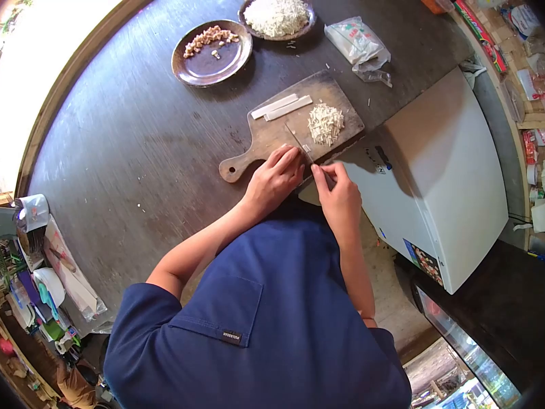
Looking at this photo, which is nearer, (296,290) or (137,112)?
(296,290)

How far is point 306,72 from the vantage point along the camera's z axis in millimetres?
403

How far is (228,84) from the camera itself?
0.408m

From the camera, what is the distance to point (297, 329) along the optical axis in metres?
0.211

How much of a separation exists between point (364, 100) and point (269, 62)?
23.8cm

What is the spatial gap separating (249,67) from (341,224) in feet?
1.274

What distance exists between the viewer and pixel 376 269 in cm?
149.7

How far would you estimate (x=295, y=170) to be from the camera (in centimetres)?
41.3

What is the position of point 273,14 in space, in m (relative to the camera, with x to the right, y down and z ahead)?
(0.006, -0.436, 0.333)

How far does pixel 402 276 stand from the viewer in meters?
1.358

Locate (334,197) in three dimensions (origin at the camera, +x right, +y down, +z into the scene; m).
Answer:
(0.108, -0.012, 0.353)

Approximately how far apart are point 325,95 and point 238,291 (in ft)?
1.344

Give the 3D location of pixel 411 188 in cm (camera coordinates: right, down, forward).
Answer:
(46.0, -4.8, 58.2)

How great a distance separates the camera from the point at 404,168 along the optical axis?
560 millimetres

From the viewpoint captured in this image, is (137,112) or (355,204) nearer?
(355,204)

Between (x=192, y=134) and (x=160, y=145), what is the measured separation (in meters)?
0.090

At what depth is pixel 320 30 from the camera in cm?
36.9

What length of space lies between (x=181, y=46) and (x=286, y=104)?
0.308m

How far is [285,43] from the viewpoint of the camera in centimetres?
38.3

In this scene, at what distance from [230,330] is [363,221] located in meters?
1.390

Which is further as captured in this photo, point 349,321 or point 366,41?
point 366,41

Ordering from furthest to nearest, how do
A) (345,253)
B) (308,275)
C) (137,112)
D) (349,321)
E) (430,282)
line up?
(430,282) > (137,112) > (345,253) > (308,275) > (349,321)

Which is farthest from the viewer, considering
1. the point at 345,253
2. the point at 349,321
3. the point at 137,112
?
the point at 137,112
